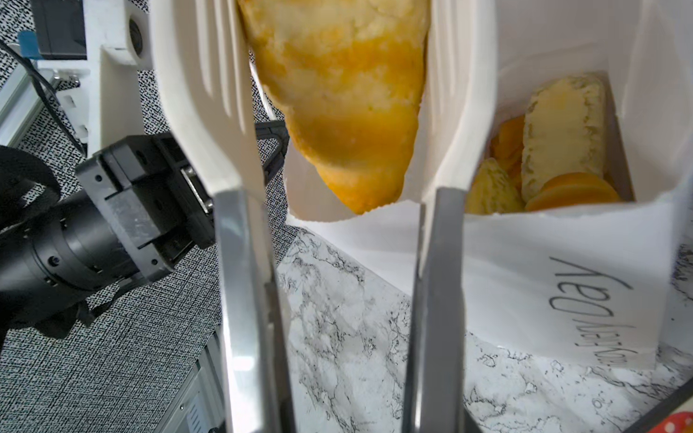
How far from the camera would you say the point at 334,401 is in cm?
39.9

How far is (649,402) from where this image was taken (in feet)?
0.76

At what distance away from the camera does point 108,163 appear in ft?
0.51

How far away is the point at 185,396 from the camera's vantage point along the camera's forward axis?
0.60m

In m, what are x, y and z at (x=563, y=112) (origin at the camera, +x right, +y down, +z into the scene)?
(0.177, -0.080, 0.253)

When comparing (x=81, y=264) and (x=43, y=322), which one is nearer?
(x=81, y=264)

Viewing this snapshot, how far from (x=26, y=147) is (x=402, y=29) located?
0.52 metres

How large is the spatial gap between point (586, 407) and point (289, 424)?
29.3 centimetres

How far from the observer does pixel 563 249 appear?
0.09 meters

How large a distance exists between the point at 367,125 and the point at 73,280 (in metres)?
0.20

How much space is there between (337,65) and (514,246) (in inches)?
2.75

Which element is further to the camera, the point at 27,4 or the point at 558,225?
the point at 27,4

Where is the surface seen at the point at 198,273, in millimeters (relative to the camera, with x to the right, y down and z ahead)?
(-265, 95, 578)

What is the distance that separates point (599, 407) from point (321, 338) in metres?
0.31

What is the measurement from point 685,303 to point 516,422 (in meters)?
0.16

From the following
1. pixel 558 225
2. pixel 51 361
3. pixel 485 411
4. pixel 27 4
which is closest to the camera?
pixel 558 225

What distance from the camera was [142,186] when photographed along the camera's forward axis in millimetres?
161

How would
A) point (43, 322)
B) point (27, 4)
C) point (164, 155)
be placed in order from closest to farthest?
1. point (164, 155)
2. point (43, 322)
3. point (27, 4)

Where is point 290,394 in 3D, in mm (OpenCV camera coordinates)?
(-11, 32, 63)

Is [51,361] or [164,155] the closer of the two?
[164,155]

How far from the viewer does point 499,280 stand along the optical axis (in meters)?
0.12

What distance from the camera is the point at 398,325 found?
382mm

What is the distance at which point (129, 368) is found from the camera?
1.850 ft
